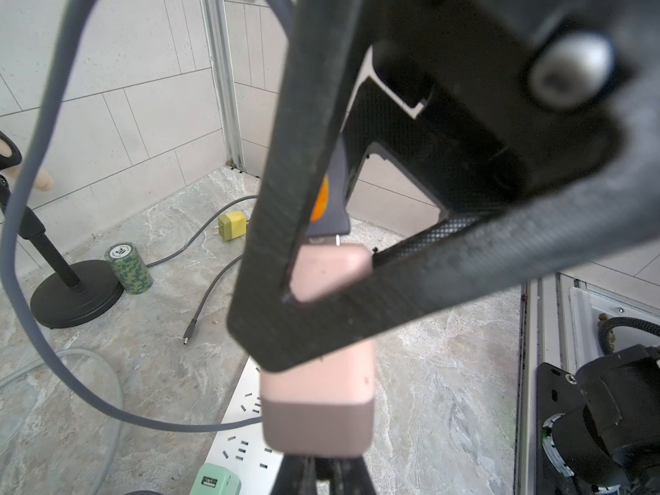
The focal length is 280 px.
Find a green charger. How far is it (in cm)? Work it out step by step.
Position in the image: (220, 478)
Edge pixels: (195, 479), (239, 479)
Apparent size = 239 − 195 = 44 px
Actual size ≈ 3.8 cm
Depth = focal length × actual size / apparent size = 280 × 3.8 / 44 = 24.2 cm
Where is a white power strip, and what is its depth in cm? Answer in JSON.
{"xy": [240, 451], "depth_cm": 27.3}
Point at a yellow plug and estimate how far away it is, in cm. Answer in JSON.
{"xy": [232, 222], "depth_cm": 48.9}
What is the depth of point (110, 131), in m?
0.482
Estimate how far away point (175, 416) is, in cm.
31.2
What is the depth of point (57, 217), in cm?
46.0
